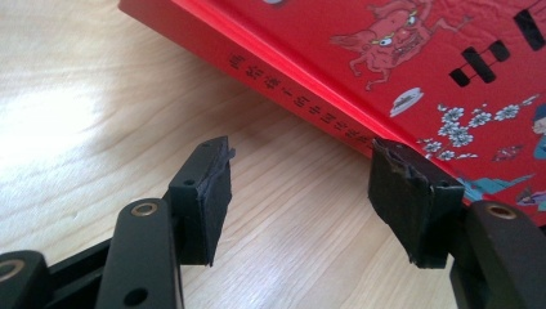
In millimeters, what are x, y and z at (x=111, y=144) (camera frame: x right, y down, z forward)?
(-65, -4, 111)

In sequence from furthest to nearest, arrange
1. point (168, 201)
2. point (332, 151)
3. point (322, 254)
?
point (332, 151)
point (322, 254)
point (168, 201)

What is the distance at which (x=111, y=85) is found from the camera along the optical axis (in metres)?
0.117

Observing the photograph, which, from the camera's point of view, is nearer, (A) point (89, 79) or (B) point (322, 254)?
(A) point (89, 79)

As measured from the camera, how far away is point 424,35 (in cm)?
8.9

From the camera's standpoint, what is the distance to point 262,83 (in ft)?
0.306

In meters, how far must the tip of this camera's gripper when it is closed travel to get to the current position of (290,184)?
0.049

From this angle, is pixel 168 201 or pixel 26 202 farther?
pixel 26 202

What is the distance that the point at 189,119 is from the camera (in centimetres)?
13.3

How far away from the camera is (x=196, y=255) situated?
0.074m

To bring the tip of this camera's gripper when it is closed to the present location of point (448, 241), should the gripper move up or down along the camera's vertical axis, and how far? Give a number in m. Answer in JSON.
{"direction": "down", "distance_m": 0.020}

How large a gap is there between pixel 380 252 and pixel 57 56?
205 millimetres

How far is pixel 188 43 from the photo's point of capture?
8.8 cm

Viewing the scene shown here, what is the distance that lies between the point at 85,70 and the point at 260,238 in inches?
4.20

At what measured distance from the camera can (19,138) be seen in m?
0.095

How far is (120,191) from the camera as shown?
10.9 cm

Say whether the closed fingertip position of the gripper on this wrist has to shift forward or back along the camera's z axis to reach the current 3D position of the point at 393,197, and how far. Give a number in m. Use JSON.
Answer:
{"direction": "back", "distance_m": 0.026}

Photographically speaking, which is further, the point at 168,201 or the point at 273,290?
the point at 273,290

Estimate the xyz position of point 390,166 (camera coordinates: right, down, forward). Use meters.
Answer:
(0.036, 0.004, 0.086)

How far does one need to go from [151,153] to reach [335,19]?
0.089 m

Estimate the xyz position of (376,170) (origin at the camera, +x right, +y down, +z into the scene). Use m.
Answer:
(0.035, 0.005, 0.095)

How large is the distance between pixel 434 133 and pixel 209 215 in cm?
10.3

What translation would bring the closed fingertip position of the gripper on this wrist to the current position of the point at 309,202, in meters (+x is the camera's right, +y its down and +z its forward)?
(0.012, 0.026, 0.052)

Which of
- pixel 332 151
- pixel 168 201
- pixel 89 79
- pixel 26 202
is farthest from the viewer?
pixel 332 151

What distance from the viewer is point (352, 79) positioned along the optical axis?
0.099 meters

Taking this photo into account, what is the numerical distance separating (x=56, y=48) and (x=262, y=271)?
0.129 meters

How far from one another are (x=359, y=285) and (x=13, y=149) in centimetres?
18.0
